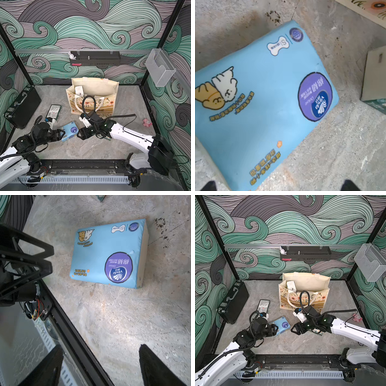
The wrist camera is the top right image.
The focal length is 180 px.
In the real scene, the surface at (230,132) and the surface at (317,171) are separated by 15.6 cm, point to point.
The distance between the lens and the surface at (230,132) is 14.2 cm.
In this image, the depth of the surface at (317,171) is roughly 25.7 cm.
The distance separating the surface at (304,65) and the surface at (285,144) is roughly 7.3 cm.
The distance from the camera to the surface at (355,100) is 30.8 cm.
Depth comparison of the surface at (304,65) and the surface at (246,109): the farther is the surface at (304,65).
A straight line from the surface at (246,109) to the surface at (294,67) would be 6.0 cm long.
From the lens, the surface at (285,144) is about 16.7 cm away.
